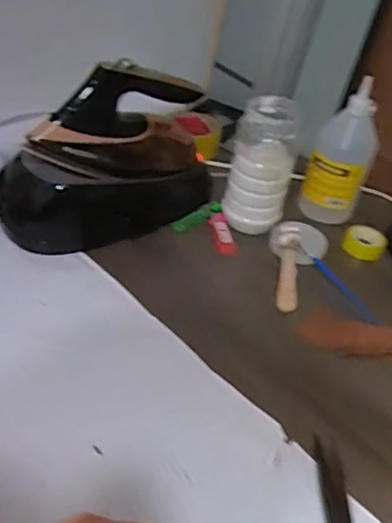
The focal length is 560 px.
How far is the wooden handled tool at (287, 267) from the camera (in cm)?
69.2
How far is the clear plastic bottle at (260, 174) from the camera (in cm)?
72.1
